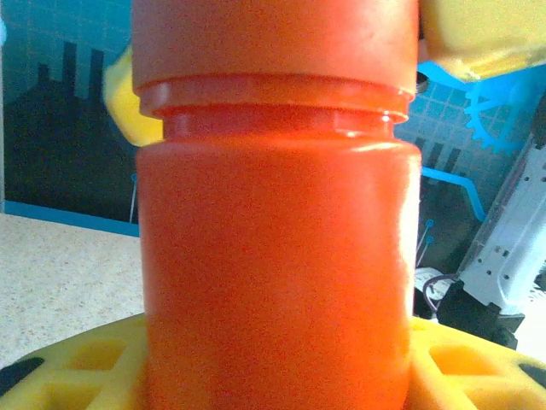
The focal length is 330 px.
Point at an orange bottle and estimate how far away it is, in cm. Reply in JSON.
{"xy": [279, 184], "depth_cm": 4.9}
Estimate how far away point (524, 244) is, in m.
0.369
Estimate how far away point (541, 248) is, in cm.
36.8
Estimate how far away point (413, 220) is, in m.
0.060
